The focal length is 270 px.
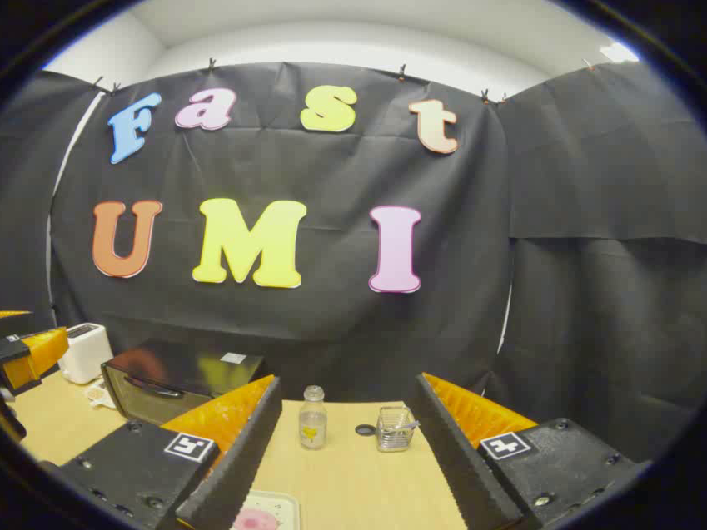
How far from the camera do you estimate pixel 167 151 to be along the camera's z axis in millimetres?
640

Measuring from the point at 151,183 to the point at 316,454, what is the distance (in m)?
0.966

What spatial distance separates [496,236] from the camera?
837mm

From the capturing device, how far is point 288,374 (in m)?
0.714

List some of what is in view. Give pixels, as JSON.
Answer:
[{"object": "glass bottle", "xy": [311, 418]}, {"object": "wire basket", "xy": [395, 429]}]

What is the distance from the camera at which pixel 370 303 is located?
0.766 m

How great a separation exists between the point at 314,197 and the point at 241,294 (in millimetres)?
399

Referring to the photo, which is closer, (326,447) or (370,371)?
(326,447)

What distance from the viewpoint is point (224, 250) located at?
0.722m

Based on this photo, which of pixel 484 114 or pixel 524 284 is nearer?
pixel 524 284

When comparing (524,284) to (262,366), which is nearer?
(262,366)

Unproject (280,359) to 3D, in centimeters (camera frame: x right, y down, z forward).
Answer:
(-21.4, 31.2, 71.4)

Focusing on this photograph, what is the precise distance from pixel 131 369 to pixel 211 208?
56.4cm

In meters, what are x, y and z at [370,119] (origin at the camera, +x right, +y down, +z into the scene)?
(0.067, -0.616, 0.853)

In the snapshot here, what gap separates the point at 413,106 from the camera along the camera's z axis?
2.900 ft

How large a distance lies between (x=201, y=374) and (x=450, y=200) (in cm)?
89.1

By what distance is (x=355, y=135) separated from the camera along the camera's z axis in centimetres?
83.5

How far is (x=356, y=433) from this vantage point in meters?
0.524
